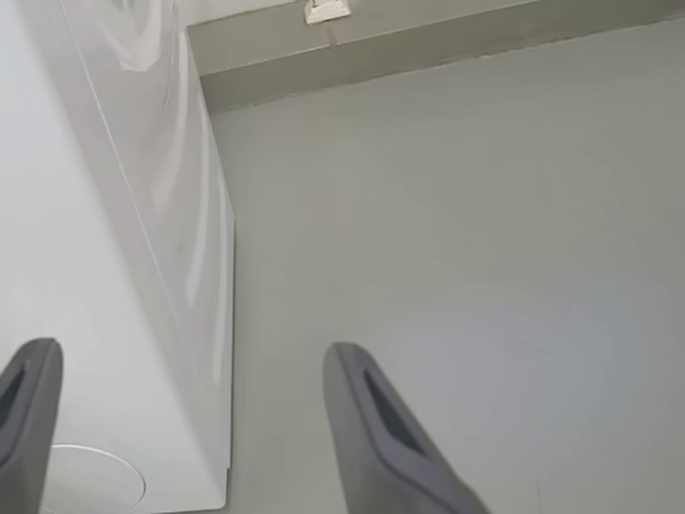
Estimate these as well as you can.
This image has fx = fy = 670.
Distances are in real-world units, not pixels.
**Question:** The spot at pixel (585, 65) to the spot at pixel (211, 61), how far?
**Answer:** 512 millimeters

**Question:** Give me the depth of the spot at pixel (186, 296).
**Answer:** 465 millimeters

**Question:** Say how far the spot at pixel (186, 296) is from the spot at pixel (24, 163).
**Answer:** 191 millimeters

